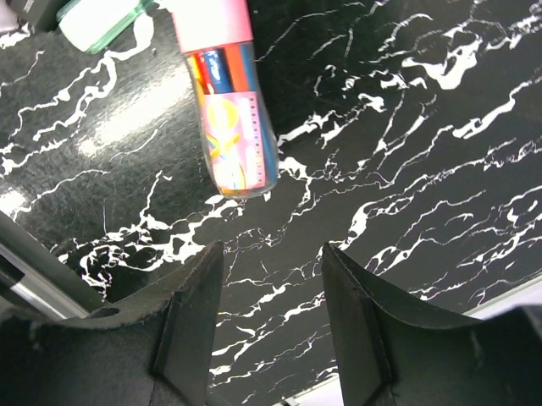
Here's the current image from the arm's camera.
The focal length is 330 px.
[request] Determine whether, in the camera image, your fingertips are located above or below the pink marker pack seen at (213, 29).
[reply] Below
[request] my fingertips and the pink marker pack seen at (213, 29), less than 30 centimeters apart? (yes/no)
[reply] Yes
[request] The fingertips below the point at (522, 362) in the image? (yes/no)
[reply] No
